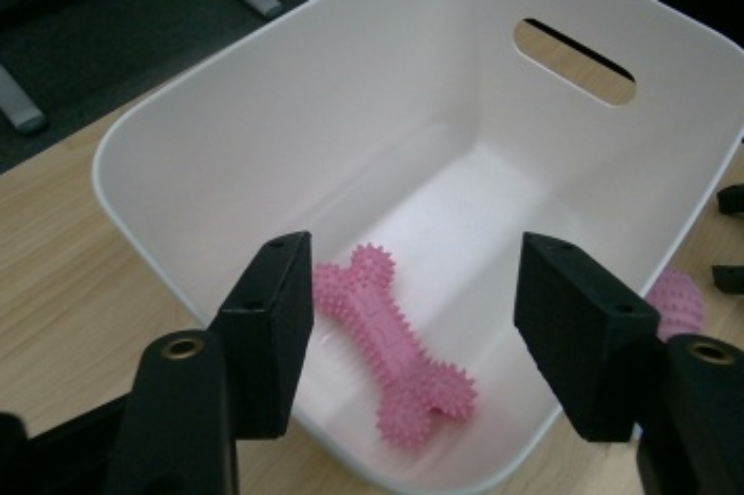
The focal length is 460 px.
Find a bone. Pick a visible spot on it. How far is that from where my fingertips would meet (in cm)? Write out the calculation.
Where the fingertips would meet: pixel (410, 272), depth ≈ 11.4 cm
Bone: pixel (393, 342), depth ≈ 25.4 cm
Ahead = object depth - fingertip depth = 25.4 - 11.4 = 14.0 cm
Right of the fingertips ≈ 0.2 cm
Down from the fingertips ≈ 4.8 cm
Total distance = √(ahead² + right² + down²) = √(14.0² + 0.2² + 4.8²) = 14.8 cm
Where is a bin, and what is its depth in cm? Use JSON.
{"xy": [239, 137], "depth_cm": 22.8}
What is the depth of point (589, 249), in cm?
31.2
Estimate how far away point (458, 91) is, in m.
0.338
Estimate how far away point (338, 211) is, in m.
0.322
